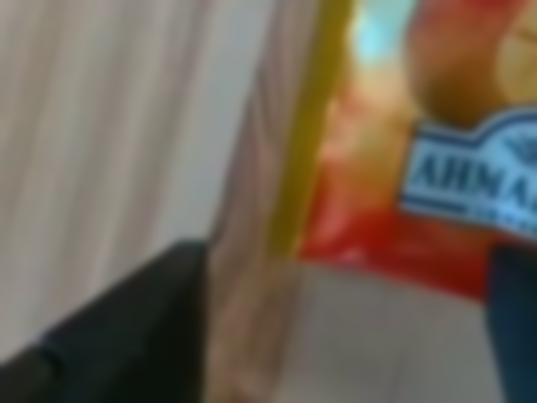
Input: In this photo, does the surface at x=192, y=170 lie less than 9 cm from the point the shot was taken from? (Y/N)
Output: N
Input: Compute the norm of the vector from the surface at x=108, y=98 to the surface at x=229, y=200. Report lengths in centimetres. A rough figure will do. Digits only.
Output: 2
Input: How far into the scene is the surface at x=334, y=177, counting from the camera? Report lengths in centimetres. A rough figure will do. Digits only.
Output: 10
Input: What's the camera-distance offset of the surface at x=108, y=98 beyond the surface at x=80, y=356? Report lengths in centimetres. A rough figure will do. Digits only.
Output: 4
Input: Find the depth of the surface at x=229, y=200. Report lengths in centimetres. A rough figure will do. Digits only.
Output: 11
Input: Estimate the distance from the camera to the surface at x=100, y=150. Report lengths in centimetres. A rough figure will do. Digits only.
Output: 11
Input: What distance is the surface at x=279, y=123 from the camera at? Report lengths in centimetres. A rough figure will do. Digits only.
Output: 11
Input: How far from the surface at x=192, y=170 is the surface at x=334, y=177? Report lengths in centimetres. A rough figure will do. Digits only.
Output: 2
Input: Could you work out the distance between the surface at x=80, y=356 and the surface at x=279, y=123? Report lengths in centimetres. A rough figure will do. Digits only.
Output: 5
